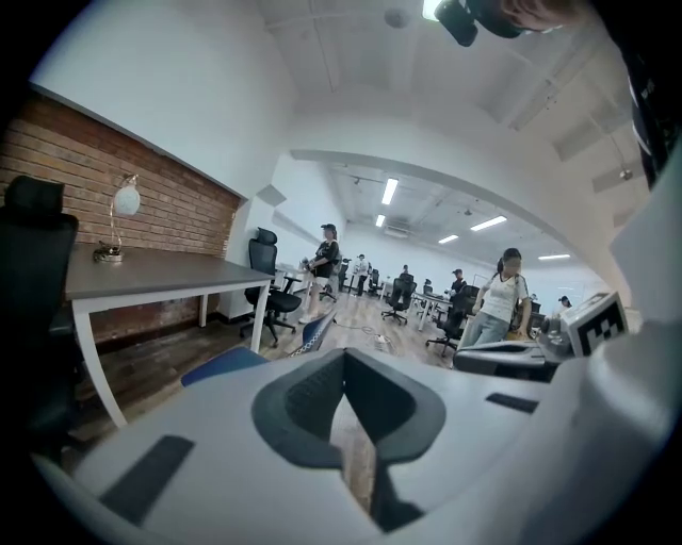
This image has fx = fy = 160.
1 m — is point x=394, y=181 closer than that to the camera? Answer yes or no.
no
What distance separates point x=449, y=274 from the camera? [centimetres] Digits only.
503.9
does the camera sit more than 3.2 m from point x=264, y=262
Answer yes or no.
no
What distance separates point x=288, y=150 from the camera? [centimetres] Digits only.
148.9
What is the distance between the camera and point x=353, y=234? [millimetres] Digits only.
5621
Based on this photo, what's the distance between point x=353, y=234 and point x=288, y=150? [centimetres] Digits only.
425.7
